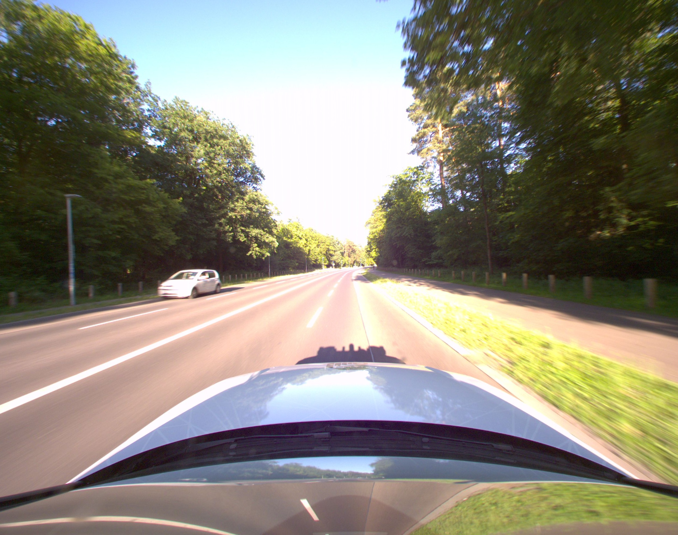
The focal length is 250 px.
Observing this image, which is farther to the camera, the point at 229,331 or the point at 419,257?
the point at 419,257

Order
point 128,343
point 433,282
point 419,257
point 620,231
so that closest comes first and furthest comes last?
1. point 128,343
2. point 620,231
3. point 433,282
4. point 419,257

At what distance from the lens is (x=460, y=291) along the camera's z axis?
12.8 m

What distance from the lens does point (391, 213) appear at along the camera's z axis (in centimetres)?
3596

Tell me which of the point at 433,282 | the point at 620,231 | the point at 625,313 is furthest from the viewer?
the point at 433,282

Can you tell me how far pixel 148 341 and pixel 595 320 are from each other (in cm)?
1017

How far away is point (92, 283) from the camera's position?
599 inches

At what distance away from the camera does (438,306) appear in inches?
325

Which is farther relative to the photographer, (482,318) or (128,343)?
(482,318)

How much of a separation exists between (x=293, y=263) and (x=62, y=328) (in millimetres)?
63309

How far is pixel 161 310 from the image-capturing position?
30.1 feet

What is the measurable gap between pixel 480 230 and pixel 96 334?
2439cm

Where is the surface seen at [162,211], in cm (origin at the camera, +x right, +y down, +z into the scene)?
(-1339, -397, 1879)

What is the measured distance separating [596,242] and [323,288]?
14.3 meters

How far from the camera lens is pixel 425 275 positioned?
26.7m

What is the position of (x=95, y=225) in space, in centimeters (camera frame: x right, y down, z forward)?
(-1618, -263, 1654)

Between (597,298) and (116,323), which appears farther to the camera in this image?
(597,298)

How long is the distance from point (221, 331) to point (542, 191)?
14.4 meters

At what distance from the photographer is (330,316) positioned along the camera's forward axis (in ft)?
25.1

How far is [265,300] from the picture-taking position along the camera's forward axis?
11.6 meters

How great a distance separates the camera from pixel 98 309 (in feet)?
32.3

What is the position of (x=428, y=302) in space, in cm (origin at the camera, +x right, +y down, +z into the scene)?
(300, 127, 904)

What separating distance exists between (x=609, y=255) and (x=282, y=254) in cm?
5400
